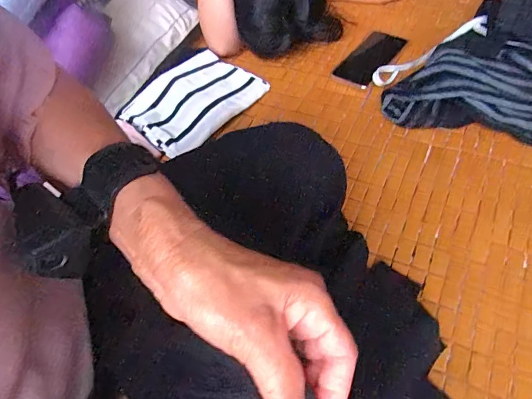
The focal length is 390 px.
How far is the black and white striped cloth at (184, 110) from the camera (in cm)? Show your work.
Edge pixels: (136, 144), (237, 66)
Actual size ≈ 21.7 cm
Size in pixels = √((237 − 136)² + (144 − 66)²) = 128 px
Depth = focal length × actual size ÷ size in pixels = 390 × 21.7 ÷ 128 = 66.1 cm
